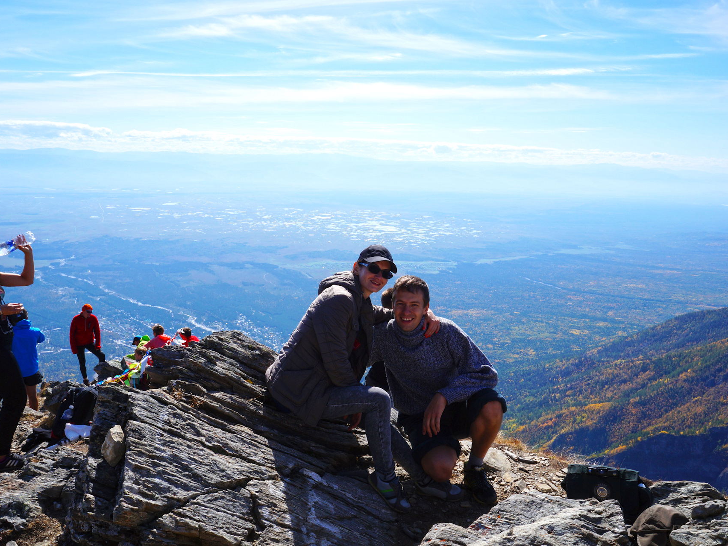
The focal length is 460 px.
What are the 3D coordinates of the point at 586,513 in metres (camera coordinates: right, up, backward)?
(2.43, -2.63, -5.01)

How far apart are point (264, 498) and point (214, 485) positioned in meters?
0.58

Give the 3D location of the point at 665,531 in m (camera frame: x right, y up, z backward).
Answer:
(3.23, -2.77, -4.93)

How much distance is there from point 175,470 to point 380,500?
8.54 ft

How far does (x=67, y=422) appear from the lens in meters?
7.65

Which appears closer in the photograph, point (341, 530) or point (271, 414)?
point (341, 530)

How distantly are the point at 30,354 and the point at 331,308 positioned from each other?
8185 mm

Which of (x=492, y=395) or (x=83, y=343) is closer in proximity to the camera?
(x=492, y=395)

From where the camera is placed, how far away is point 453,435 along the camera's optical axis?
258 inches

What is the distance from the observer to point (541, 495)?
223 inches

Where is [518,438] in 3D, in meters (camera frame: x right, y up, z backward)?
(3.59, -3.87, -10.64)

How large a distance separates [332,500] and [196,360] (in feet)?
9.49

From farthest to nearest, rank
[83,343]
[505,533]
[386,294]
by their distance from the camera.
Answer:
[83,343]
[386,294]
[505,533]

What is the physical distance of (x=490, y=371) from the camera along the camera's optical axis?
6.44 m

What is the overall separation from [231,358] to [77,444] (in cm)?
280

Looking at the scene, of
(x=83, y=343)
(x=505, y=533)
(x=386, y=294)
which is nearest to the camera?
(x=505, y=533)

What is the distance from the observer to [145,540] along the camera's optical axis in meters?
4.53

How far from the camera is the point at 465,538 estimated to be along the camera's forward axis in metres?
4.88

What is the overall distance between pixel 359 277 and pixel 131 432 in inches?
127

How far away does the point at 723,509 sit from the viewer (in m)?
5.08

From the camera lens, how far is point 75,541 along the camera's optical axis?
4.93 m

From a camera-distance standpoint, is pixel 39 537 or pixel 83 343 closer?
pixel 39 537

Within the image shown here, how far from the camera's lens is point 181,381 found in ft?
21.1
